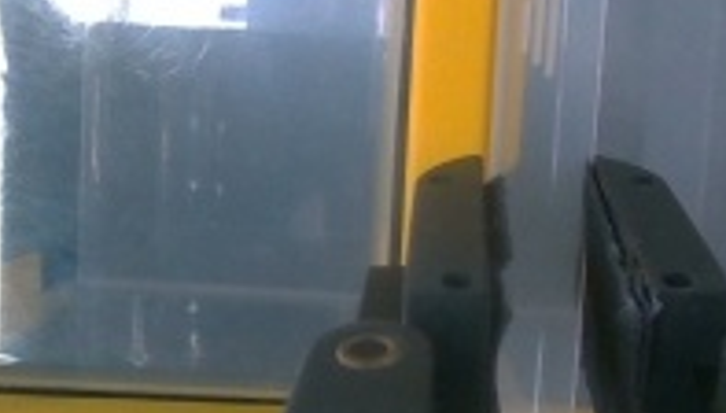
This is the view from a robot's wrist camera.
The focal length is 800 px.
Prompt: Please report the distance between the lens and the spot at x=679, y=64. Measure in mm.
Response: 105

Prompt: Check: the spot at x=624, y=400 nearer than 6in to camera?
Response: yes

